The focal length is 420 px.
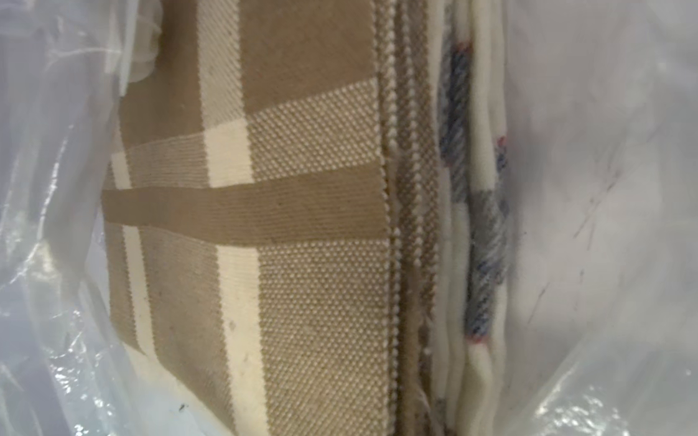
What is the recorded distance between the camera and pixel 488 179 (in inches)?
5.59

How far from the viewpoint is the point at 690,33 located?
0.374 ft

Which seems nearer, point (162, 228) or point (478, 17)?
point (478, 17)

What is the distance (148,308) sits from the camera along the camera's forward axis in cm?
24.6

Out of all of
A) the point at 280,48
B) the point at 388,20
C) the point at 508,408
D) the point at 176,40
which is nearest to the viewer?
the point at 388,20

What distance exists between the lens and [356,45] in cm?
11.8

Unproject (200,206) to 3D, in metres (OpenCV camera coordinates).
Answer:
(-0.061, -0.004, 0.178)

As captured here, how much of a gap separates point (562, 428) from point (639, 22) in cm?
13.0

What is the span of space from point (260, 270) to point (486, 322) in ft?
0.28

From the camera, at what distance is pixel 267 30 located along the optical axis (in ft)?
0.45

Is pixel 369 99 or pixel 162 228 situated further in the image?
pixel 162 228

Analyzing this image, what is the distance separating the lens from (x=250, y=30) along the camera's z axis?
5.66 inches

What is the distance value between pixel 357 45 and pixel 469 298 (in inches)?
3.53

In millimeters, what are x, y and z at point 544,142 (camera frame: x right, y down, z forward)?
(71, -25, 147)

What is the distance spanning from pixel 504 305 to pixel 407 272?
2.03 inches

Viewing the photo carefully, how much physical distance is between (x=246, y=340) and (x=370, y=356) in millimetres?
62

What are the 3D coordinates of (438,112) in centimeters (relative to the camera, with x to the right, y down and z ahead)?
(2.8, -3.0, 13.0)

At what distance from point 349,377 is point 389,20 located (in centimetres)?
9.7

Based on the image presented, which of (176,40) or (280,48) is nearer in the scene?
(280,48)

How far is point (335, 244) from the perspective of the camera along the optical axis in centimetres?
13.0

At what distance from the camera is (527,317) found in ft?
0.50

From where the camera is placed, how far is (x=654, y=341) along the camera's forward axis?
123 millimetres

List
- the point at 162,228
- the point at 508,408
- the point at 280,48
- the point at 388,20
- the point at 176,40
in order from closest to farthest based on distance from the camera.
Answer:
the point at 388,20 → the point at 280,48 → the point at 508,408 → the point at 176,40 → the point at 162,228
